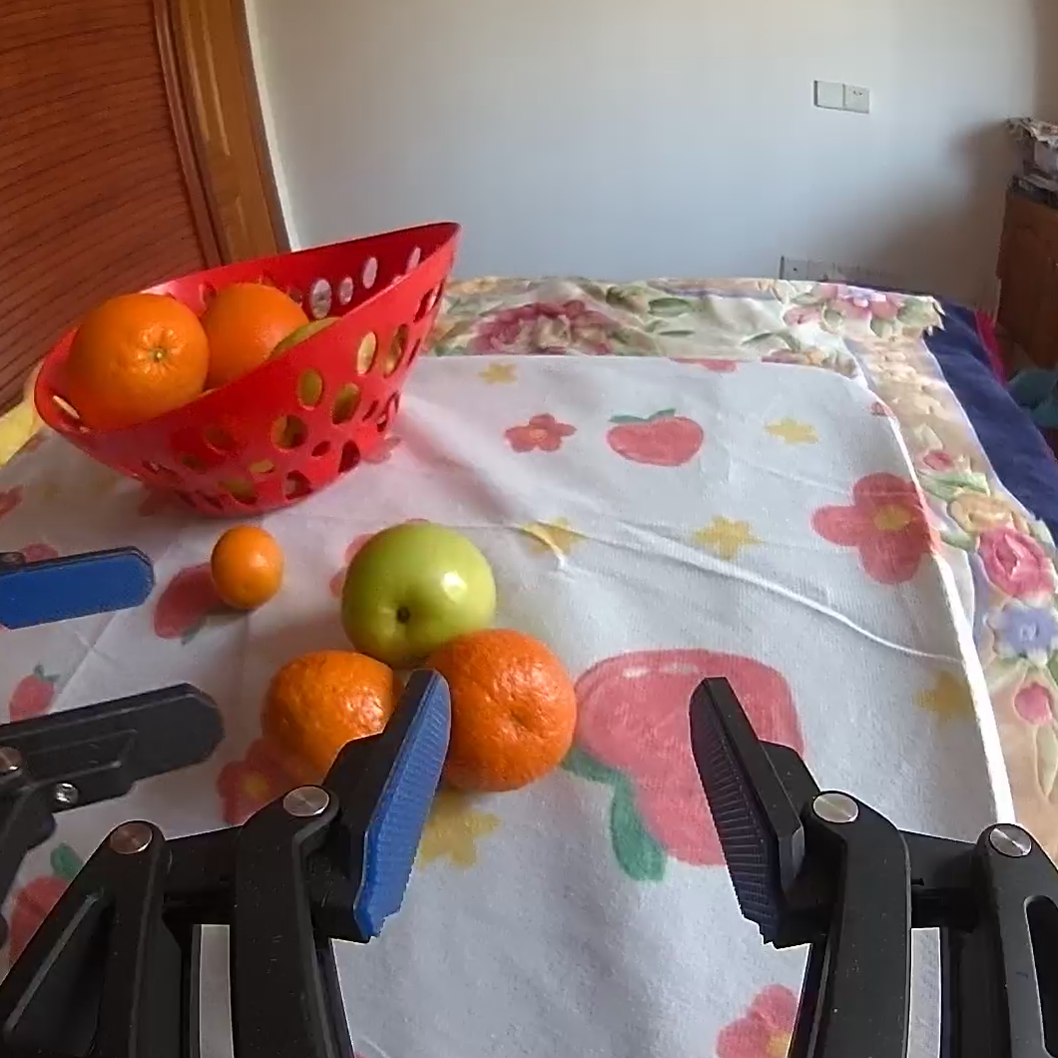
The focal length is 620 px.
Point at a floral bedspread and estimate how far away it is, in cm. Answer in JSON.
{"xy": [1031, 624], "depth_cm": 48.3}
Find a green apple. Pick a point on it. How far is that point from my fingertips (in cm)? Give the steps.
Where the fingertips would meet: pixel (572, 694), depth ≈ 12.9 cm
Green apple: pixel (421, 588), depth ≈ 17.5 cm
Ahead = object depth − fingertip depth = 17.5 − 12.9 = 4.6 cm
Right of the fingertips ≈ -4.3 cm
Down from the fingertips ≈ -1.8 cm
Straight-line distance = √(ahead² + right² + down²) = √(4.6² + (-4.3)² + (-1.8)²) = 6.5 cm
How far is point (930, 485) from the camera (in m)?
0.666
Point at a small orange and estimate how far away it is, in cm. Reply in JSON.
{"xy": [510, 683], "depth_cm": 15.3}
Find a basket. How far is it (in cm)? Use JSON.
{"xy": [276, 435], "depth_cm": 23.0}
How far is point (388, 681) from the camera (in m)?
0.164
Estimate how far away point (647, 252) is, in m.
1.868
